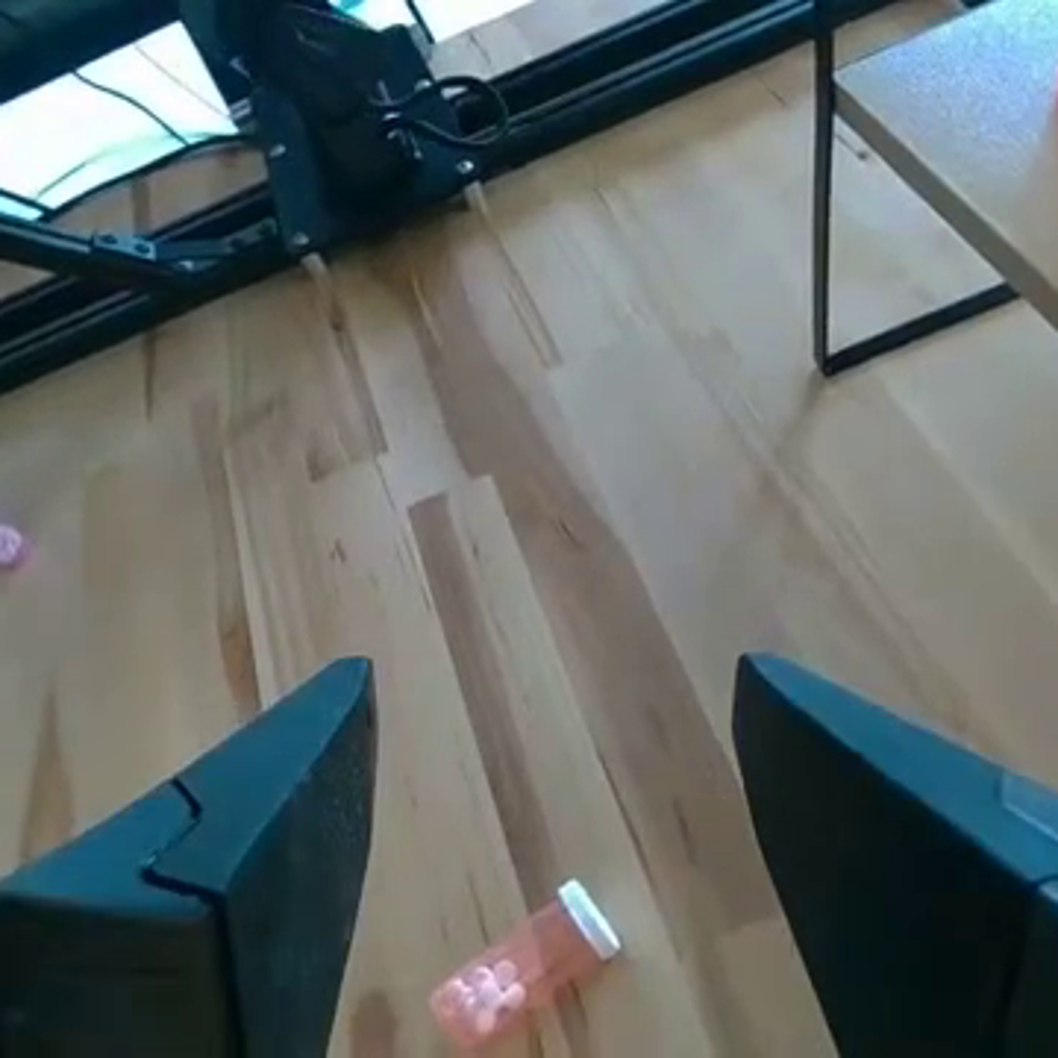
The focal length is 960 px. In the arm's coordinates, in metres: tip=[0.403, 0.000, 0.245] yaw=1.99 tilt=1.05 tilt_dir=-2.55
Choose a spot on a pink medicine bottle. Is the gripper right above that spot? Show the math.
Pink medicine bottle: at (556, 950)
Going straight down, the gripper lands at: (750, 1056)
Gap right in the image ≈ -0.059 m
Gap up in the image ≈ 0.035 m
Image right, in the arm's axes = (cos(yaw), sin(yaw)) = (cos(1.99), sin(1.99)) = (-0.407, 0.913)
Image up, in the arm's axes = (-sin(yaw), cos(yaw)) = (-0.913, -0.407)
Move = gap right * image right + gap up * image up = -0.059 * (-0.407, 0.913) + 0.035 * (-0.913, -0.407) = (-0.008, -0.068) m
New position = tip + move = (0.403, 0.000) + (-0.008, -0.068) = (0.395, -0.068) m
Distance to move = sqrt((-0.008)^2 + (-0.068)^2) = 0.068 m
Lined up (within 0.02 m)? 0.068 >= 0.02, so no
